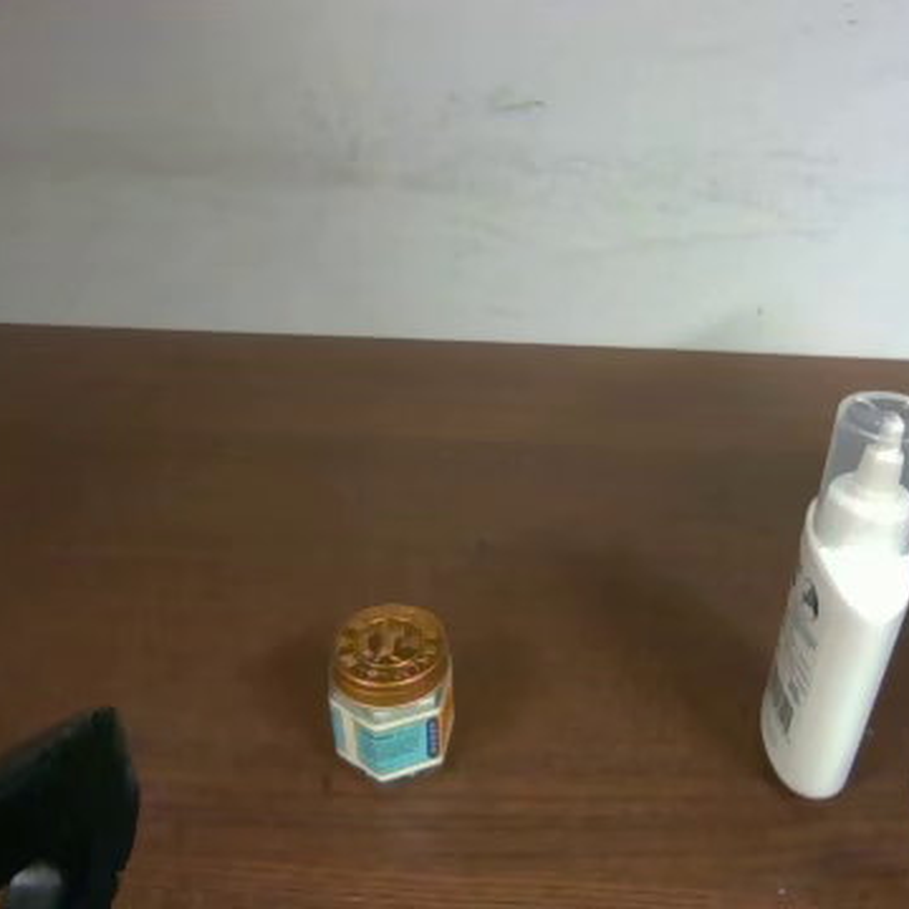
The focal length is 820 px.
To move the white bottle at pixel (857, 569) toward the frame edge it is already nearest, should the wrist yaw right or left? left
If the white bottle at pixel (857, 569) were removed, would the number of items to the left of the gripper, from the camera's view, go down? no
